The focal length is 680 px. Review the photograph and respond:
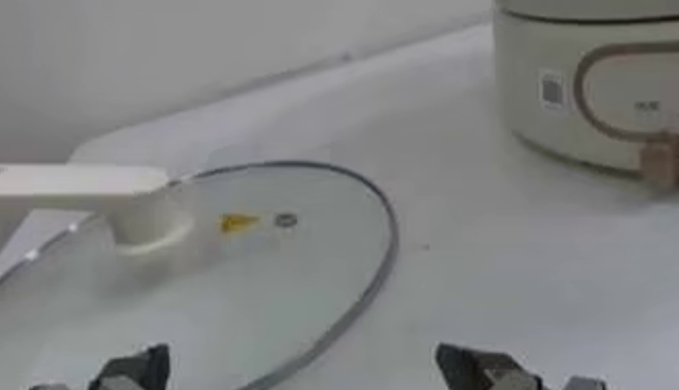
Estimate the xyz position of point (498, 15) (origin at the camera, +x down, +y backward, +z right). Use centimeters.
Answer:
(-10.9, -42.7, 9.5)

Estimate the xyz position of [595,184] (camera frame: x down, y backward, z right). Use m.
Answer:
(-0.006, -0.398, 0.141)

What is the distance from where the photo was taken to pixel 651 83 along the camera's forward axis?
345mm

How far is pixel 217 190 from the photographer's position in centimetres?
52.4

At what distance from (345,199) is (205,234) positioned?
0.095 meters

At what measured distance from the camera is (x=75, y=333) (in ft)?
1.258

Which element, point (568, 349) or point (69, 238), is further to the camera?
point (69, 238)

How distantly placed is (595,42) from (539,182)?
0.092 m

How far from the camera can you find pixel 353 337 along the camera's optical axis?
32.7cm

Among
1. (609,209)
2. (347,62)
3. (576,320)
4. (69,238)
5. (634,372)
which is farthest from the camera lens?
(347,62)

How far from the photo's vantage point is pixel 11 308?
0.429 meters

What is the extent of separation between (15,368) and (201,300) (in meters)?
0.111

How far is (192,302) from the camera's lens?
383 mm

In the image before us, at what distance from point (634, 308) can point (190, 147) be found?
44.7cm

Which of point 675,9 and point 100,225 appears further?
point 100,225

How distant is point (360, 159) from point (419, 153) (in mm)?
46

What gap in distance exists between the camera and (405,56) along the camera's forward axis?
28.51 inches

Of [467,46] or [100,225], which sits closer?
[100,225]

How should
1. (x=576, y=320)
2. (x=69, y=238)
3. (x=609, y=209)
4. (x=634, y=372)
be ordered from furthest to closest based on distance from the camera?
1. (x=69, y=238)
2. (x=609, y=209)
3. (x=576, y=320)
4. (x=634, y=372)

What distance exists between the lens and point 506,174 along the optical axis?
436 millimetres

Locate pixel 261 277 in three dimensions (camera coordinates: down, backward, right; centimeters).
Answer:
(4.7, -38.8, -4.6)

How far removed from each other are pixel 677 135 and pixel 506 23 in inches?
4.62

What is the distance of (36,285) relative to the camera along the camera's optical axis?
1.486 ft
